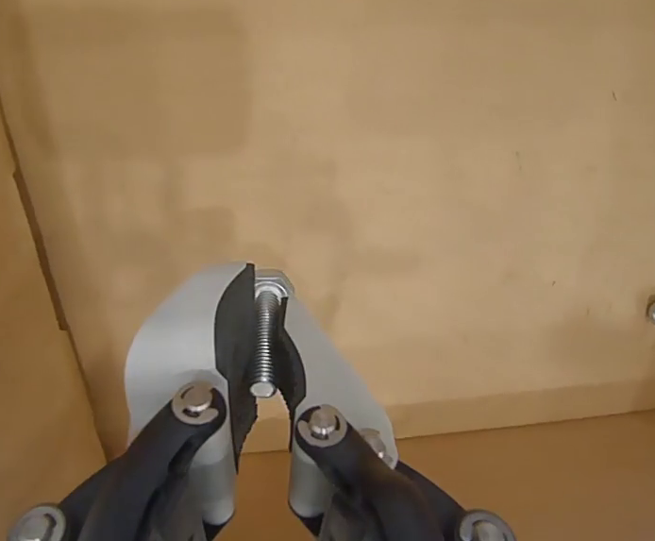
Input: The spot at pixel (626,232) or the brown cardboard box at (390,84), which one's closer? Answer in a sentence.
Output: Of the brown cardboard box at (390,84) and the spot at pixel (626,232), the shallower in depth is the brown cardboard box at (390,84).
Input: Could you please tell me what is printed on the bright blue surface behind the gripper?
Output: The surface is plain brown, not blue.
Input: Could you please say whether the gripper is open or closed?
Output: The gripper is partly closed, with its fingers around a bolt.
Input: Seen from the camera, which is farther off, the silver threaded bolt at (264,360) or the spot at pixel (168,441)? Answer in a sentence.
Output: From the camera's viewpoint, the farther of the silver threaded bolt at (264,360) and the spot at pixel (168,441) is the silver threaded bolt at (264,360).
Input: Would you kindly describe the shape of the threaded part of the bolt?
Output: It is a long, straight cylinder.
